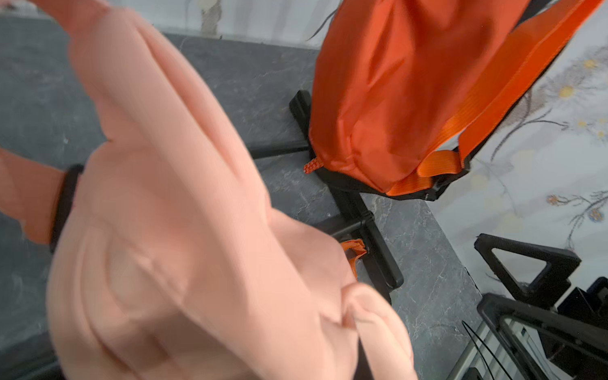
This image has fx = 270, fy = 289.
1. Need depth of the spot at pixel (585, 179) from the camera.
(A) 0.302 m (B) 0.443 m
(B) 0.443 m
2. Which lies at a shorter distance from the camera: the spot at pixel (460, 114) or the spot at pixel (568, 147)?
(A) the spot at pixel (568, 147) (B) the spot at pixel (460, 114)
(B) the spot at pixel (460, 114)
3. What distance is the spot at pixel (510, 221) from the camera at?
(A) 0.556 m (B) 1.035 m (C) 0.161 m (D) 0.299 m
(A) 0.556 m
4. Does the spot at pixel (269, 86) appear closer to the camera than the spot at pixel (413, 19) in this picture?
(A) Yes (B) No
(B) No
